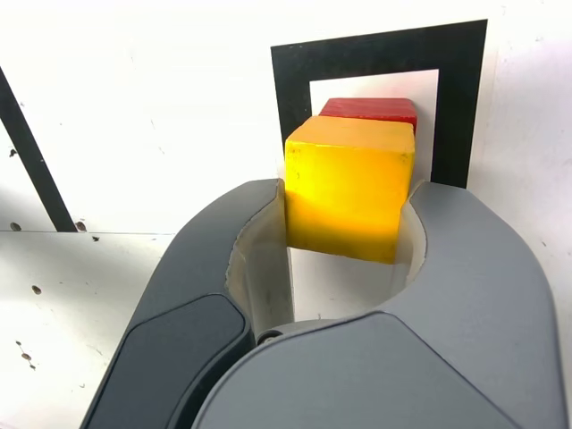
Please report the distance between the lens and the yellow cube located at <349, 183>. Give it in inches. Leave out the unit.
4.2
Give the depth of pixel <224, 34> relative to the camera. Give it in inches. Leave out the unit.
6.9
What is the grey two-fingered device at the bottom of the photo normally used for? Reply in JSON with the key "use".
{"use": "grasping and moving objects"}
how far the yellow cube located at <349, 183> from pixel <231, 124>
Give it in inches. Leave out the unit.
4.4
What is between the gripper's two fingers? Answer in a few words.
A yellow-orange cube
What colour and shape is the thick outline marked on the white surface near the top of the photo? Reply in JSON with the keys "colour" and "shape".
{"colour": "black", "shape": "square"}
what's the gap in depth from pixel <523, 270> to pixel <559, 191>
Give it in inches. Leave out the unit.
4.1
